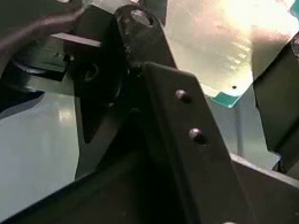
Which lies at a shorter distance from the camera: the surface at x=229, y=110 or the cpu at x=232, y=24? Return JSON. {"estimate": "cpu at x=232, y=24"}
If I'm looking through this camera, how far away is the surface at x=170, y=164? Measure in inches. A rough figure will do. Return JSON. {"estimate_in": 3}
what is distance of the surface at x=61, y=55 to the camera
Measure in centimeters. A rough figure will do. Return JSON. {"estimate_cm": 11}
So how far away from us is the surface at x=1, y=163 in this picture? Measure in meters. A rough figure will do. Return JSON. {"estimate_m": 0.23}
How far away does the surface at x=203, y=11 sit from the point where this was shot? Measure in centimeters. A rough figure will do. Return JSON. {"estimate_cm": 14}
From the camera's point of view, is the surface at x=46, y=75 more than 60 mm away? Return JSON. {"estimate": true}
